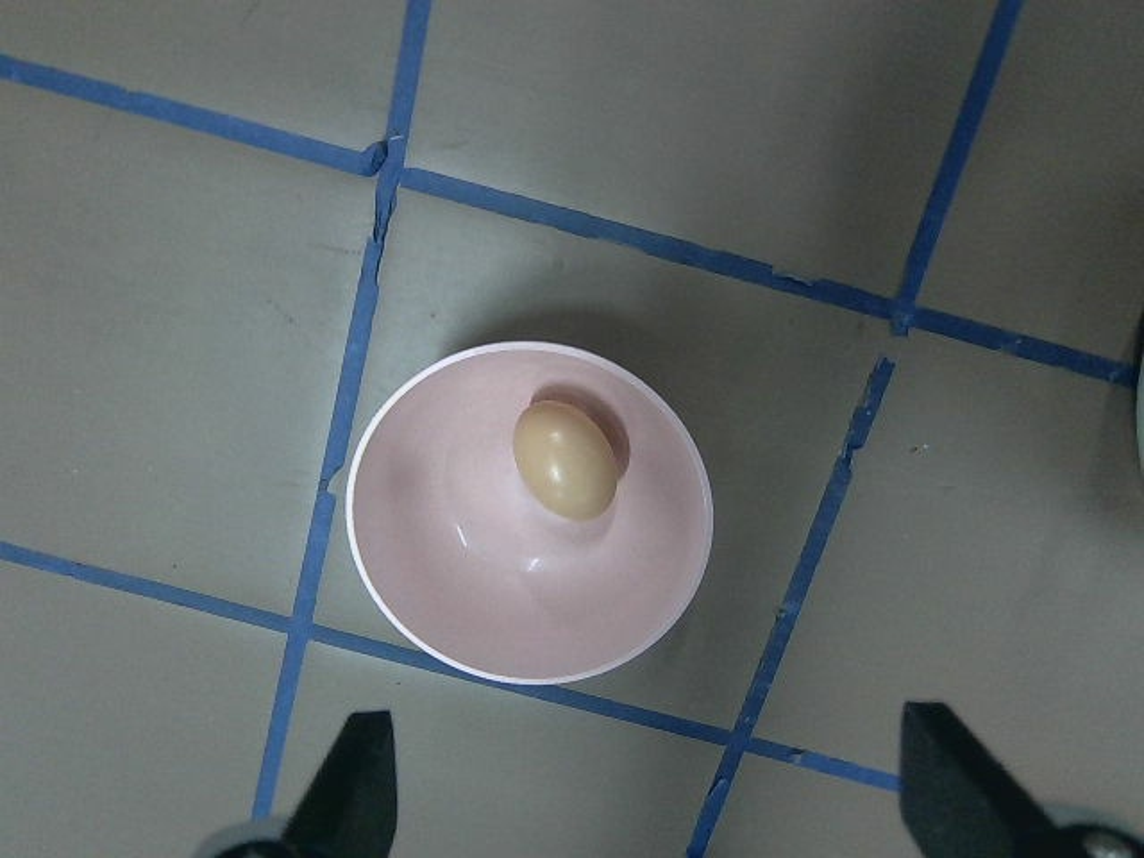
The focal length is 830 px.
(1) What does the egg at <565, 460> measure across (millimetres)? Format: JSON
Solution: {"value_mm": 42}
